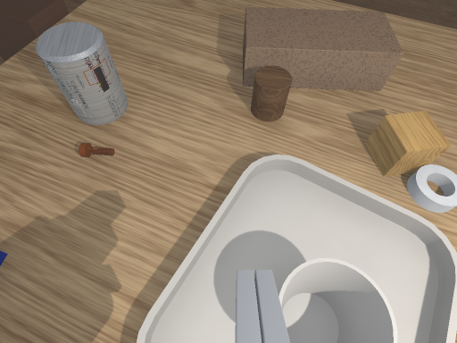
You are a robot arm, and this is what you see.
Q: How far up or down in the gripper frame must the TCP shift to be aligned with the cylinder at [270, 93]? Tell me briefly.
A: Should be 0.015 m up.
Q: Which direction and how far sideways to align the fingertips with the tray at [295, 230]? Tell me briefly.
A: 0.067 m to the right, roughly.
Q: What's the sideways correction so the jaws line up with the cup at [336, 305]? Answer in a sentence.
A: My estimate is 0.091 m to the right.
Q: Before grasping the can at [83, 71], what lateral and vertical alignment move is needed? Answer in a sentence.
A: Shift it 0.173 m to the left and 0.046 m up.
